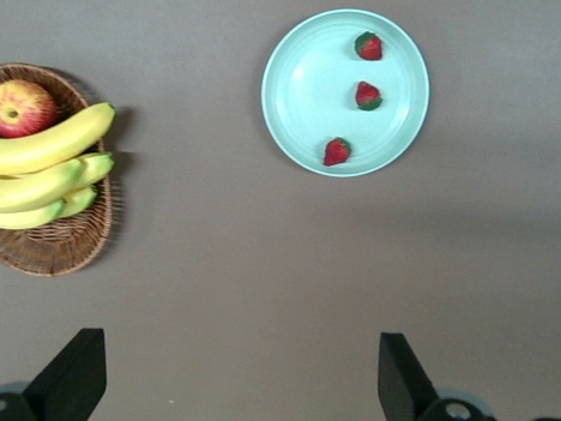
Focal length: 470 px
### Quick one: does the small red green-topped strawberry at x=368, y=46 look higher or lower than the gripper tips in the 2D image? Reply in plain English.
In the 2D image, the small red green-topped strawberry at x=368, y=46 appears higher than the gripper tips.

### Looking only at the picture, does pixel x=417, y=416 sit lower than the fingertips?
Yes.

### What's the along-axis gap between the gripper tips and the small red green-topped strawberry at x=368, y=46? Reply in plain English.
Something like 15.3 inches.

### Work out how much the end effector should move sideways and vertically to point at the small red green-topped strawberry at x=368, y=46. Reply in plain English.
I'd say 4.8 inches to the right and 7.4 inches up.

